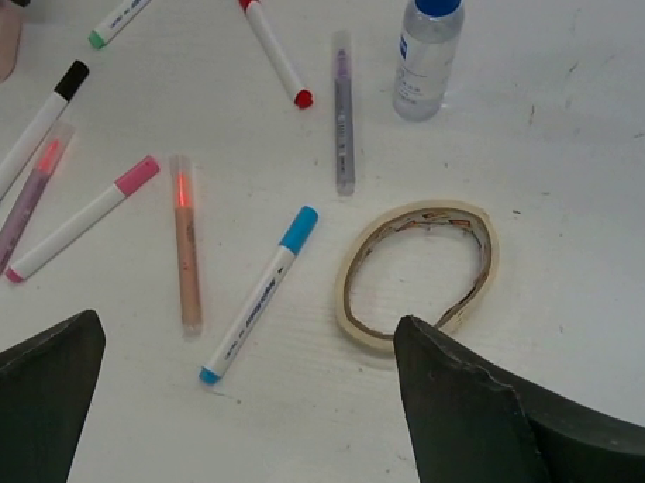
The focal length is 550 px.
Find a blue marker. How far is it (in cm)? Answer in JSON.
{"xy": [303, 224], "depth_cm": 33.8}
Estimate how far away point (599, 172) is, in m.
0.33
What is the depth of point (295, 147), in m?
0.36
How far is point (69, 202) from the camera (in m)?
0.38
